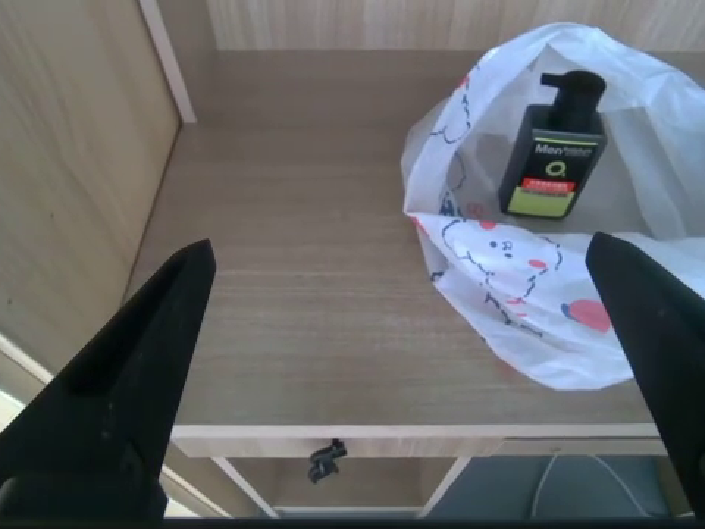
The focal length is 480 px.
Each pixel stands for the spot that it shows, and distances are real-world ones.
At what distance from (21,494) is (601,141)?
0.418 m

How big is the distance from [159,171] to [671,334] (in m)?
0.470

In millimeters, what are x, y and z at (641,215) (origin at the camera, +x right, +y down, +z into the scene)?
(267, -45, 443)

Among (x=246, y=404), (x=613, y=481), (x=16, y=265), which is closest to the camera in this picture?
(x=16, y=265)

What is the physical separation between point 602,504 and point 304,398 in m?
0.886

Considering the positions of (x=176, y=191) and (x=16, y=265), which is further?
(x=176, y=191)

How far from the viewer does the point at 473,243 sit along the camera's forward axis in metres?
0.331

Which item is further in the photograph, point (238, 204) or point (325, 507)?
point (325, 507)

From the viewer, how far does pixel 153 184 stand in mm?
462

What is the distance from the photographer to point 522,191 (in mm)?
430

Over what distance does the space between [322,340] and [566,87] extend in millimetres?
267

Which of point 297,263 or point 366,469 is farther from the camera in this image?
point 366,469

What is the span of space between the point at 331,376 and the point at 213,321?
107mm

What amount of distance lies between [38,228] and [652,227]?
0.486 metres

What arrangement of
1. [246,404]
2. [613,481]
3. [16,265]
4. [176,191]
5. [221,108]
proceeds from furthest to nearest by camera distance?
[613,481], [221,108], [176,191], [246,404], [16,265]

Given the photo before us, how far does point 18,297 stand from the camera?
0.280 m

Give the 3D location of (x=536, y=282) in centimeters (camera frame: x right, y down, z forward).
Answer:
(12.3, 1.3, 32.1)

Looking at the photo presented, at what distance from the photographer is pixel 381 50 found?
2.030 ft

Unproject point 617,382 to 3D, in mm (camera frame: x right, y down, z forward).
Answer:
(199, 89, 357)

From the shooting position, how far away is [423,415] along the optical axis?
34.6 cm

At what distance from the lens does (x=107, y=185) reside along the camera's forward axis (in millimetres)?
378

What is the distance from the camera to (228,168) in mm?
490

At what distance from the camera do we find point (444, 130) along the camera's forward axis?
0.382 m
